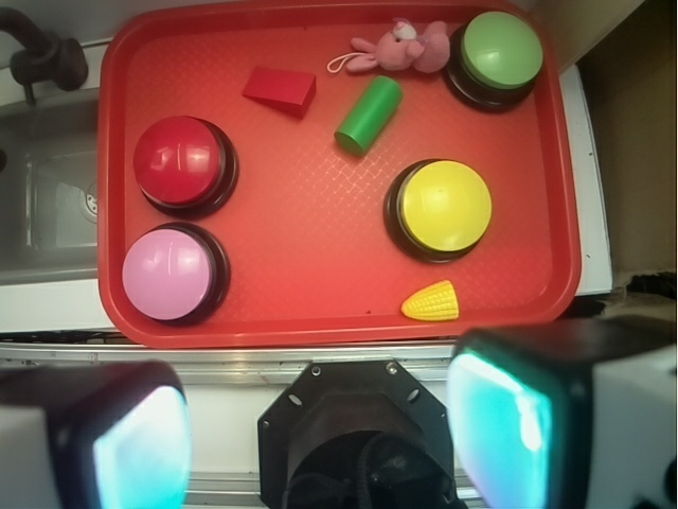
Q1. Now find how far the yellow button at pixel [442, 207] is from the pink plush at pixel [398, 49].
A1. 13.9 cm

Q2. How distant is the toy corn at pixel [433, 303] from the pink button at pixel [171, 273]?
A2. 20.9 cm

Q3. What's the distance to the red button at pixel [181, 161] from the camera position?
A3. 27.4 cm

